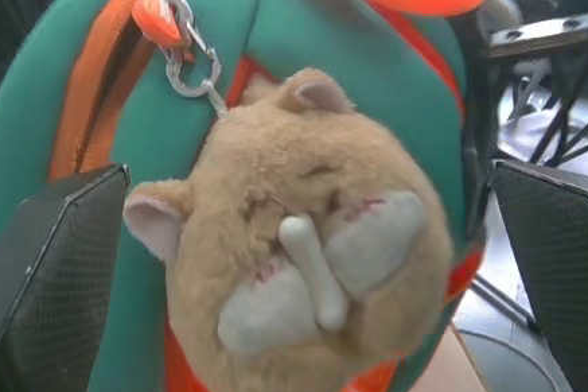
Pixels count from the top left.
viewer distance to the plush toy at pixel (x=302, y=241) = 10.8 cm
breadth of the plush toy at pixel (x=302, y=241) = 6.5 cm
